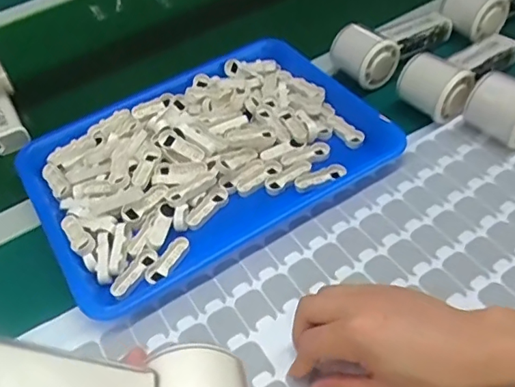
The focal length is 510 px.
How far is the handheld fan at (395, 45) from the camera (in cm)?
60.5
